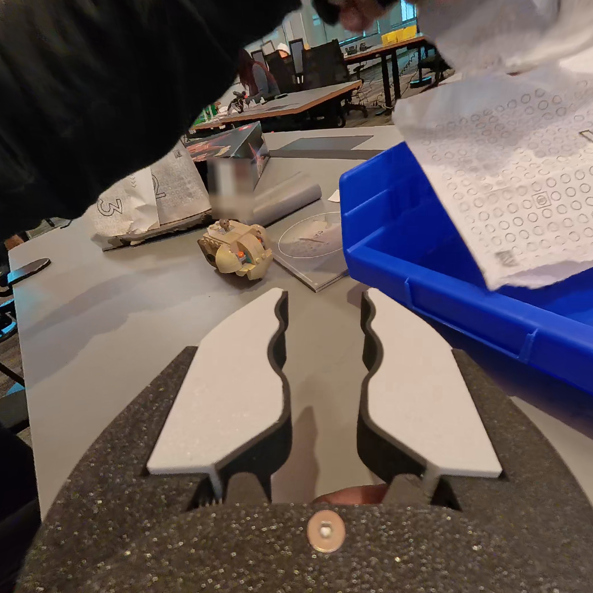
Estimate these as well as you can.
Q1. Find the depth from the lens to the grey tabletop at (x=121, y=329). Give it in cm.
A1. The grey tabletop at (x=121, y=329) sits about 35.8 cm away.

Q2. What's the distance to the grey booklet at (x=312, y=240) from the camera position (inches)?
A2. Close to 14.9 in.

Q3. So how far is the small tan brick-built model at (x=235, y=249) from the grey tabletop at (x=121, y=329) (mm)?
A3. Estimated: 157 mm.

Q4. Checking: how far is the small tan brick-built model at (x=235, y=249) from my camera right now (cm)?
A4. I'd estimate 32.1 cm.

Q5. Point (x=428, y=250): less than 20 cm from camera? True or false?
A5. false

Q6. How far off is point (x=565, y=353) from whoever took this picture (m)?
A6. Looks like 0.129 m.

